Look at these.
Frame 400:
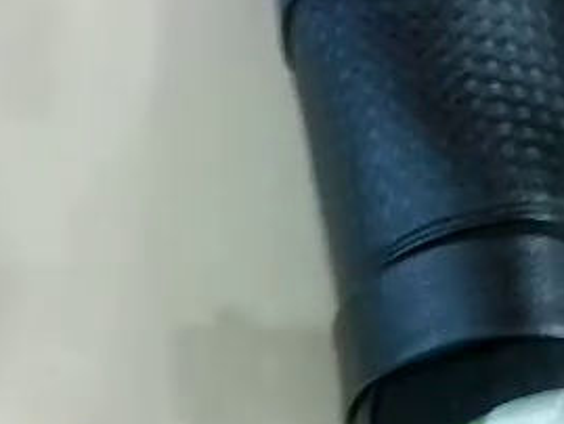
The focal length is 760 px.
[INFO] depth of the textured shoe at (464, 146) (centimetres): 16.1
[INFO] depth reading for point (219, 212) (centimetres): 24.0
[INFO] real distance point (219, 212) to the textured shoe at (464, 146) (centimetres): 9.9
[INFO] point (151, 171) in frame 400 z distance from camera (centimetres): 24.1
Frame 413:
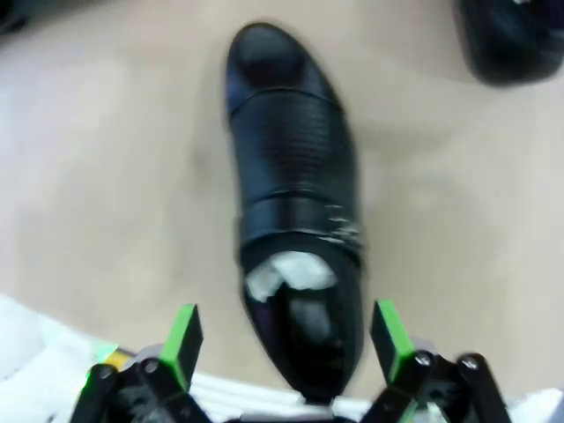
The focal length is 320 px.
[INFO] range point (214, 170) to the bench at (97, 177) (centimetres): 13.6
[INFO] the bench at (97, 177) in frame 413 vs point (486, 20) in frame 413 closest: point (486, 20) in frame 413
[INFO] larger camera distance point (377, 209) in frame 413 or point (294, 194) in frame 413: point (377, 209) in frame 413
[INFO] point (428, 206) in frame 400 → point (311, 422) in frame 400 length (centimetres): 11.3
